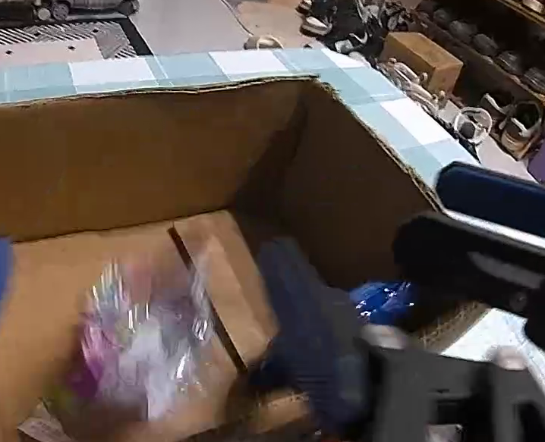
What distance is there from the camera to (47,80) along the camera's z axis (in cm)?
46.5

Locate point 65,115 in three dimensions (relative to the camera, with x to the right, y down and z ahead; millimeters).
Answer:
(-124, -62, 257)

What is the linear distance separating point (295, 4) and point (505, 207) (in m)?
2.382

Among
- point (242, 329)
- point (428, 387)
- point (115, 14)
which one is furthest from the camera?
point (115, 14)

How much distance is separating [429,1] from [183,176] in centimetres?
235.2

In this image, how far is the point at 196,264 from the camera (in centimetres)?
34.9

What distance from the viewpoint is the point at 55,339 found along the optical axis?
0.273m

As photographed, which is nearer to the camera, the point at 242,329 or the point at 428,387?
the point at 428,387

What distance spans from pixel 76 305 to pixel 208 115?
0.524ft

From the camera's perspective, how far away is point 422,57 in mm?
1859

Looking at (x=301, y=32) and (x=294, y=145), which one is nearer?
(x=294, y=145)

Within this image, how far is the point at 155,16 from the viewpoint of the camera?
6.153 feet

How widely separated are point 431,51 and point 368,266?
1.887 m

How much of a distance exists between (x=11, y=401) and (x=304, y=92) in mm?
296

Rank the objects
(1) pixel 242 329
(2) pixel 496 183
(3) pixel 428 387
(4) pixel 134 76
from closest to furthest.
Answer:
(3) pixel 428 387 < (2) pixel 496 183 < (1) pixel 242 329 < (4) pixel 134 76

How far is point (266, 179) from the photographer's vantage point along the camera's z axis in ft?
1.292

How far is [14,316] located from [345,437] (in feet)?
0.864

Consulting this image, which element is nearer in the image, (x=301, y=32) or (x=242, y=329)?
(x=242, y=329)

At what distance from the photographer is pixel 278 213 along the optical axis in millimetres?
411

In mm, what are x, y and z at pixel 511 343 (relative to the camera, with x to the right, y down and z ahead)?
(227, 121, 385)

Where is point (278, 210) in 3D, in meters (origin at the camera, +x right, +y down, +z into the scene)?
(0.005, -0.009, 0.411)

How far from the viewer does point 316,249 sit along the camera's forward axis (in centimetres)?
38.1

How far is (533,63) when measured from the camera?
189.9 cm
